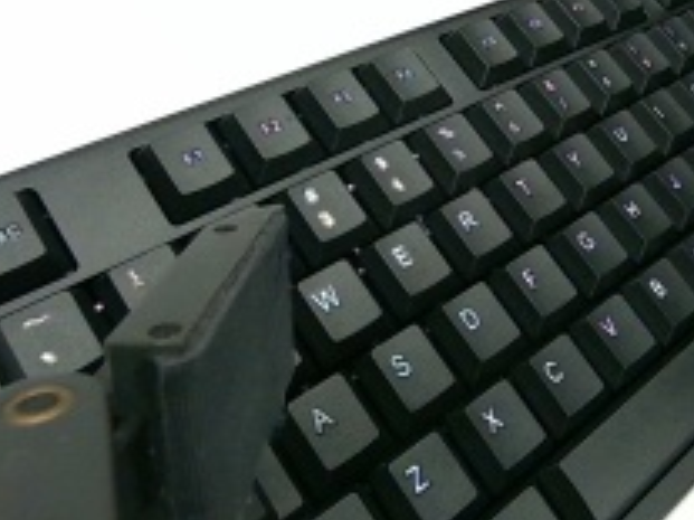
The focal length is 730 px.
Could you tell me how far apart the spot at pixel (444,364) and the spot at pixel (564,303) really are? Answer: Roughly 3.3 centimetres.
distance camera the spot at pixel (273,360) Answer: About 9.3 centimetres.
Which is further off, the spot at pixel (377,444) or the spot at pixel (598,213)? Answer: The spot at pixel (598,213) sits farther back.
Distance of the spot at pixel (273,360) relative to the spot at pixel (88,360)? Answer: Around 4.9 centimetres.
